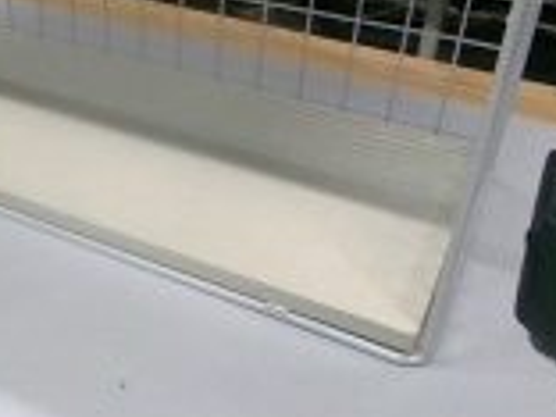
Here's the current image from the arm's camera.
rack position in the image = (151, 16)
the surface at (265, 383) depth (cm) = 29.9
the surface at (547, 133) compared to the surface at (386, 261), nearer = surface at (386, 261)
